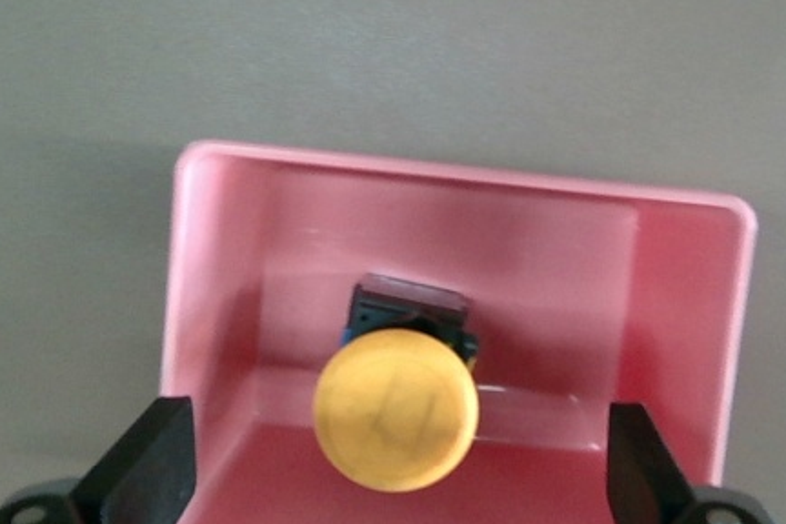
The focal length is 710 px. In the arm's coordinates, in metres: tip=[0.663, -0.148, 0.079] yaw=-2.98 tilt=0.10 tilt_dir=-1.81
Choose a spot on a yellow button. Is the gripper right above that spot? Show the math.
Yellow button: pixel (397, 408)
Going straight down, the gripper lands at: (407, 419)
Error right in the image ≈ -0.002 m
Error up in the image ≈ 0.003 m
Image right, in the arm's axes = (cos(yaw), sin(yaw)) = (cos(-2.98), sin(-2.98)) = (-0.987, -0.161)
Image up, in the arm's axes = (-sin(yaw), cos(yaw)) = (0.161, -0.987)
Move = error right · image right + error up · image up = -0.002 · (-0.987, -0.161) + 0.003 · (0.161, -0.987) = (0.002, -0.003) m
New position = tip + move = (0.663, -0.148) + (0.002, -0.003) = (0.665, -0.151) m
Length of the move = √(0.002² + (-0.003)²) = 0.004 m
Lined up (within 0.02 m)? 0.004 < 0.02, so yes
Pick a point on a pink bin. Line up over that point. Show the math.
Pink bin: pixel (452, 171)
Going straight down, the gripper lands at: (407, 419)
Error right in the image ≈ 0.011 m
Error up in the image ≈ 0.057 m
Image right, in the arm's axes = (cos(yaw), sin(yaw)) = (cos(-2.98), sin(-2.98)) = (-0.987, -0.161)
Image up, in the arm's axes = (-sin(yaw), cos(yaw)) = (0.161, -0.987)
Move = error right · image right + error up · image up = 0.011 · (-0.987, -0.161) + 0.057 · (0.161, -0.987) = (-0.002, -0.058) m
New position = tip + move = (0.663, -0.148) + (-0.002, -0.058) = (0.661, -0.206) m
Length of the move = √((-0.002)² + (-0.058)²) = 0.058 m
Lined up to begin with (within 0.02 m)? 0.058 ≥ 0.02, so no
